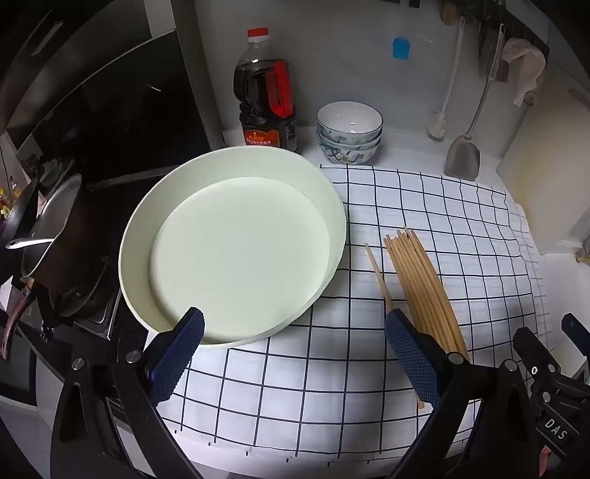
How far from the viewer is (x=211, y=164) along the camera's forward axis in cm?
32.9

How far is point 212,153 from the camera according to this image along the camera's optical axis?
316 mm

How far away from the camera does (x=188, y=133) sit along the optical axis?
360 mm

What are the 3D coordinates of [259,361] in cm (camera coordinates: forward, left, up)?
(23.5, 4.2, -13.2)

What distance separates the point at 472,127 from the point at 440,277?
322mm

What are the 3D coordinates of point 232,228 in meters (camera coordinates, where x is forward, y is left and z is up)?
(0.307, 0.087, 0.024)

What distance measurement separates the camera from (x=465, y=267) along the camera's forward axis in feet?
0.931

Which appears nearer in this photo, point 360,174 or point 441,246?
point 441,246

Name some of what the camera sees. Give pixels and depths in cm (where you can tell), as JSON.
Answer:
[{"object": "pan", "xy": [49, 232]}, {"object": "chopsticks", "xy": [424, 291], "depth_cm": 26.7}, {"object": "tub", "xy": [232, 251], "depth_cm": 28.8}, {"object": "soy sauce bottle", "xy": [266, 96], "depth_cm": 29.0}]

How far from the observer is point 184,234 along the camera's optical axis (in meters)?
0.306

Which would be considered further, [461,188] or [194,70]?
[461,188]

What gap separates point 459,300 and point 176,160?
582mm

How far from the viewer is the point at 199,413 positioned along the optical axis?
7.67 inches

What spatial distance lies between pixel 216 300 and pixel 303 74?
1.338 ft

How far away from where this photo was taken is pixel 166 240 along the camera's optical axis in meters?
0.303

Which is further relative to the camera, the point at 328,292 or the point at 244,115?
the point at 244,115

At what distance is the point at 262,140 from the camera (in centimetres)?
34.8

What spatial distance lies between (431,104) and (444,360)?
19.39 inches
